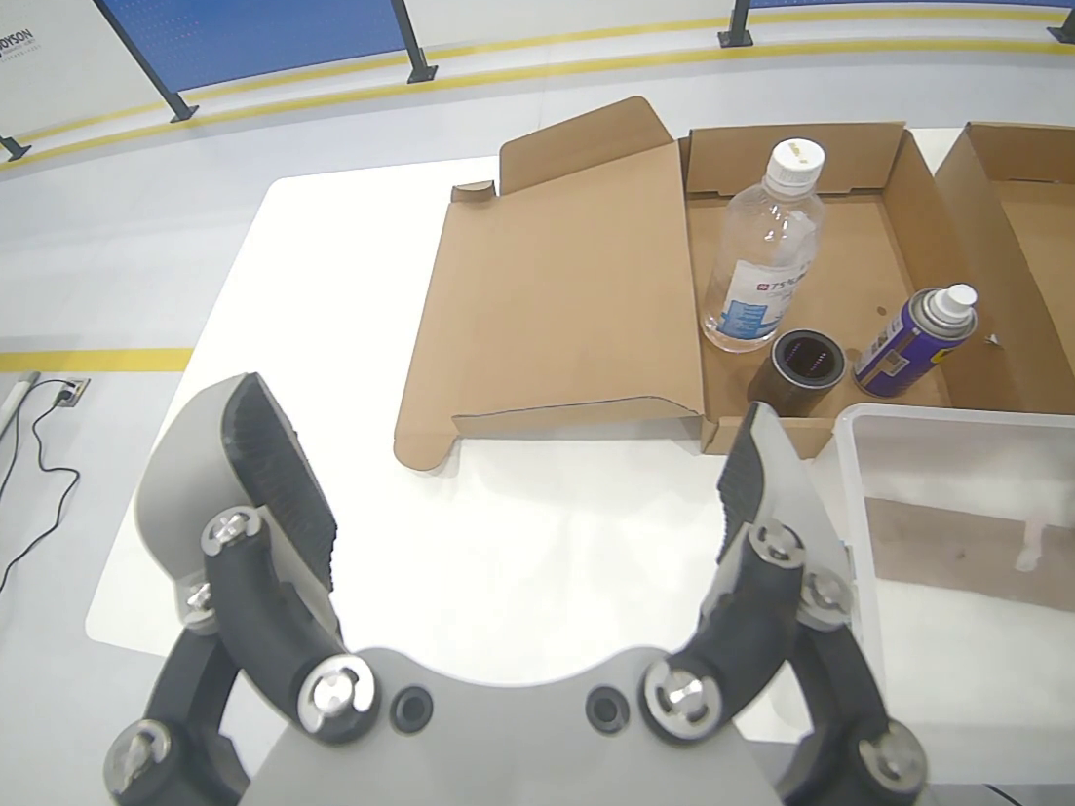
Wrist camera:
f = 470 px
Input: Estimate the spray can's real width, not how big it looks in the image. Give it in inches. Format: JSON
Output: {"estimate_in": 1.7}
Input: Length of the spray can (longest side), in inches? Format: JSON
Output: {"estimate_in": 4.3}
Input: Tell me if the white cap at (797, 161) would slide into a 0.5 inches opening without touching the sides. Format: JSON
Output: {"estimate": false}
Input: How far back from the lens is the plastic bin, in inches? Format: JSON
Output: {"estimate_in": 10.9}
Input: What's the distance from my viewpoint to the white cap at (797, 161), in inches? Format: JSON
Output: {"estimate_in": 10.7}
